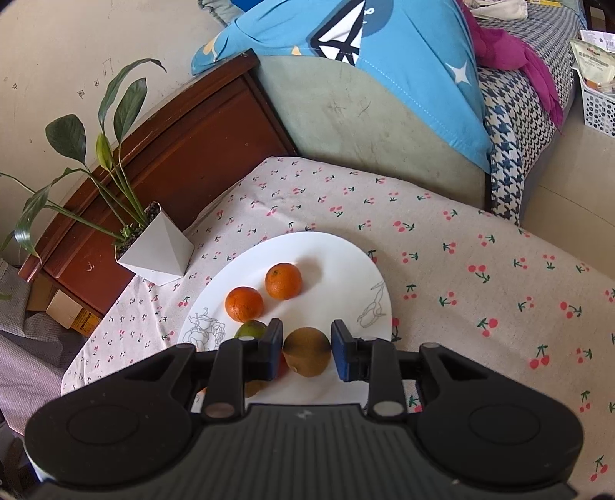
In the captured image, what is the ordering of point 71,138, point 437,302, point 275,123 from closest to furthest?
point 437,302 < point 71,138 < point 275,123

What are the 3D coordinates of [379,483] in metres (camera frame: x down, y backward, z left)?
(0.038, -0.036, -0.013)

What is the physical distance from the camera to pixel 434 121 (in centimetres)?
21.9

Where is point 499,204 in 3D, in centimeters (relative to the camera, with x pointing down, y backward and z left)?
(-6.5, -28.2, -23.6)

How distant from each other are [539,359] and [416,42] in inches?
9.75

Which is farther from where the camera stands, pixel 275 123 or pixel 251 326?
pixel 275 123

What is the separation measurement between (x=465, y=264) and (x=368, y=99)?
0.636 ft

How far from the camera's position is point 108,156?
256 millimetres

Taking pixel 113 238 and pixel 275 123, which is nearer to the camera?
pixel 113 238

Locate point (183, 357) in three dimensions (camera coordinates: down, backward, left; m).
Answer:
(0.030, -0.079, 0.037)

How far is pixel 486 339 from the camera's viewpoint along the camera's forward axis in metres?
0.152

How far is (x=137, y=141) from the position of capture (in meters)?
0.313

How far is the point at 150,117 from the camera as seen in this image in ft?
1.010

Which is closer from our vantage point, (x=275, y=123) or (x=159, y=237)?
(x=159, y=237)

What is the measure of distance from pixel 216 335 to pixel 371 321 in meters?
0.149

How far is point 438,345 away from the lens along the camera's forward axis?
0.277 feet

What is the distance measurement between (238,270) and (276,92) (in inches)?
11.21

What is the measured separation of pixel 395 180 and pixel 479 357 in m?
0.192

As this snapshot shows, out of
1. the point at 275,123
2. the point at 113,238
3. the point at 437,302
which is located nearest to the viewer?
the point at 437,302

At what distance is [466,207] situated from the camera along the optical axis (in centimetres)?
21.3

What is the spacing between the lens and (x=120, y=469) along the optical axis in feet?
0.107

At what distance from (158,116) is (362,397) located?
39.1 cm

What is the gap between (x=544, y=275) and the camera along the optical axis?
14.9 cm
